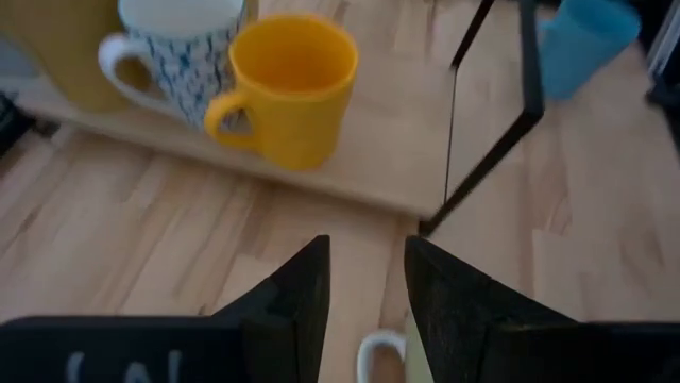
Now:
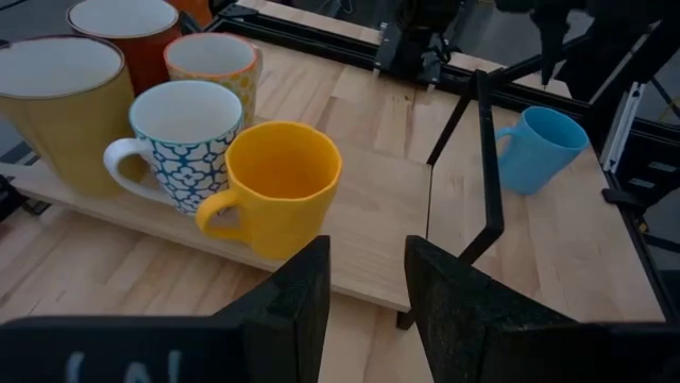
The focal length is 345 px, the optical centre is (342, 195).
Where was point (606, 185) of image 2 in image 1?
[650, 86]
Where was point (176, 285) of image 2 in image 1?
[195, 200]
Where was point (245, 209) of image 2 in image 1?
[255, 111]
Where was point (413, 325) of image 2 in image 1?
[436, 232]
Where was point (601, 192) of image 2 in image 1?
[645, 94]
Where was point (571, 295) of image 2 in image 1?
[601, 201]
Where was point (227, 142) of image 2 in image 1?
[230, 37]
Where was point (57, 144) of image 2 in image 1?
[47, 49]
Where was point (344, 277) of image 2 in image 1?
[364, 185]
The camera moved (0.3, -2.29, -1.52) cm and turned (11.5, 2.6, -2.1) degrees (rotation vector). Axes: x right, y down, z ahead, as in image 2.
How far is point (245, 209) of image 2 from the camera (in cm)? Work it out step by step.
Match in image 1: (255, 111)
Lens distortion: small
With the camera's turn undone = (255, 111) rotated by (-11.5, -2.6, 2.1) degrees = (243, 178)
Parallax in y = 178 − 209 = -31 px
Pixels from centre = 178 − 195 = -17 px
Depth = (focal length × move down − pixels from centre × move ahead) / parallax = (345 × (-2.29) − (-17) × (-1.52)) / (-31) = (-790.05 − 25.84) / (-31) = -815.89 / (-31) = 26.3 cm
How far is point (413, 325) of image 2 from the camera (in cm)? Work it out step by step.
Match in image 1: (436, 232)
Lens distortion: small
With the camera's turn undone = (436, 232) rotated by (-11.5, -2.6, 2.1) degrees = (420, 307)
Parallax in y = 307 − 325 = -18 px
Pixels from centre = 307 − 195 = 112 px
Depth = (focal length × move down − pixels from centre × move ahead) / parallax = (345 × (-2.29) − 112 × (-1.52)) / (-18) = (-790.05 − (-170.24)) / (-18) = -619.81 / (-18) = 34.4 cm
